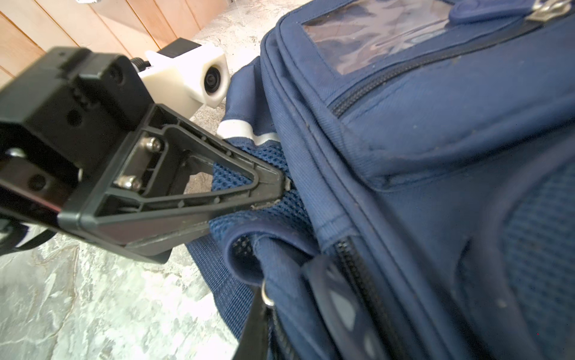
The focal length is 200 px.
Quick check: how far is the spot at [271, 67] from the spot at [181, 278]? Report lengths in cm. Spell it out.
seventeen centimetres

The spot at [181, 278] vs the spot at [116, 220]: is the first one nearer the camera? Return a boolean.
false

At what distance from the camera does the spot at [321, 42] appear? Report lengths in cm. Spell it out.
fifteen centimetres

is the spot at [50, 95] more distant from the lens than the spot at [302, 64]
Return a boolean.
false

Give me the range from the camera to the spot at [161, 256]. Report lengths in cm. Spell it out.
twelve centimetres

How long would a straight line from the spot at [161, 256] to the spot at [50, 95] be? Report lengths in cm. Spell it out.
nine centimetres

Distance of the spot at [271, 67] from the lens? Report lengths in cm. Spell it out.
fourteen centimetres

